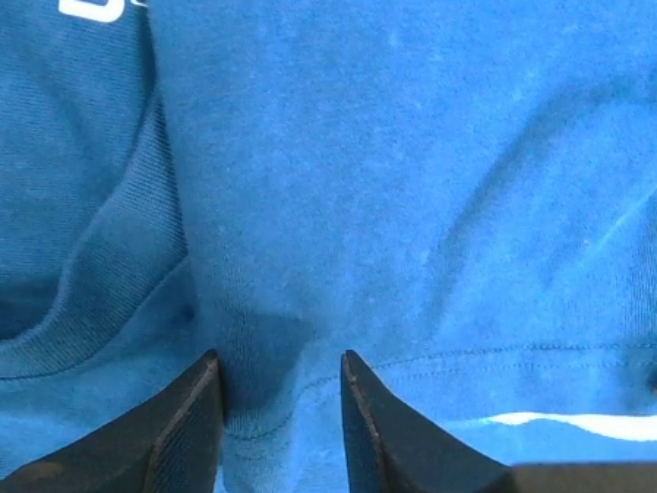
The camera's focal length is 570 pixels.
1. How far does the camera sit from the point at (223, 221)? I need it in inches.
5.2 inches
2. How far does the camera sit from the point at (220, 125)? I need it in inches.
4.9 inches
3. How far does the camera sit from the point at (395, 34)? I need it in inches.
5.3 inches
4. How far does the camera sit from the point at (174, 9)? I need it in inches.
4.6 inches
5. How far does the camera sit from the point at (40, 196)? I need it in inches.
5.0 inches
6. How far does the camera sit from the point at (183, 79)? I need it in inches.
4.7 inches
